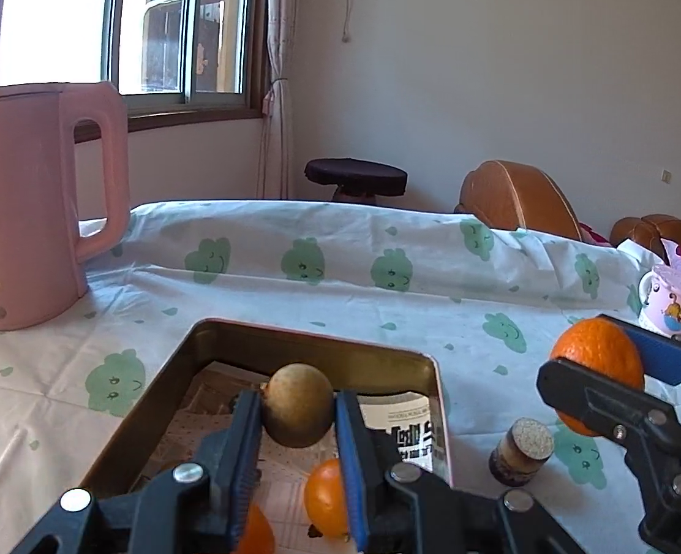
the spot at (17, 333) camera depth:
23.5cm
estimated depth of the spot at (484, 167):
169.6cm
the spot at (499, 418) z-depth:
23.3cm
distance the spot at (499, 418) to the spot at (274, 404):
19.1cm
